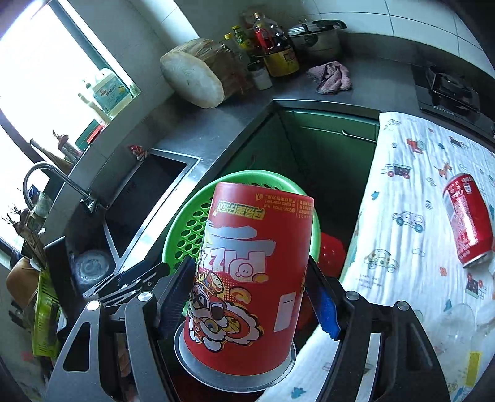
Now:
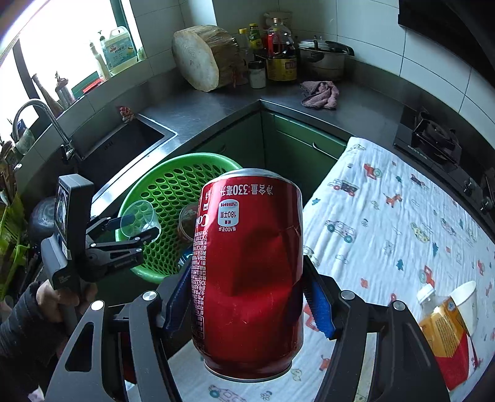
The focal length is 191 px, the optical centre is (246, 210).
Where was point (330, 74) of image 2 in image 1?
[329, 54]
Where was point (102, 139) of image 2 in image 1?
[122, 183]
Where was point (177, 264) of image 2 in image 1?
hidden
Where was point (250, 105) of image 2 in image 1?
[265, 108]
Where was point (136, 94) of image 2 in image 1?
[143, 130]
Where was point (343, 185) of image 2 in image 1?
[396, 169]
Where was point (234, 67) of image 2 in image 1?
[235, 73]
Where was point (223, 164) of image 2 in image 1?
[263, 179]
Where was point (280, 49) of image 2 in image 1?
[274, 43]
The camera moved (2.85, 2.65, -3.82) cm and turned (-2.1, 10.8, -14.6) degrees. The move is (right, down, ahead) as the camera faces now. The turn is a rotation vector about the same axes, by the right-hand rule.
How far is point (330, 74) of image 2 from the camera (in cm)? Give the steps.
Match in image 1: (329, 54)
Lens distortion: too large to triangulate
Depth by eye ≈ 58.3 cm
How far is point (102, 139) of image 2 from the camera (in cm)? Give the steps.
Match in image 1: (122, 183)
Lens distortion: too large to triangulate
Depth by eye ≈ 60.5 cm
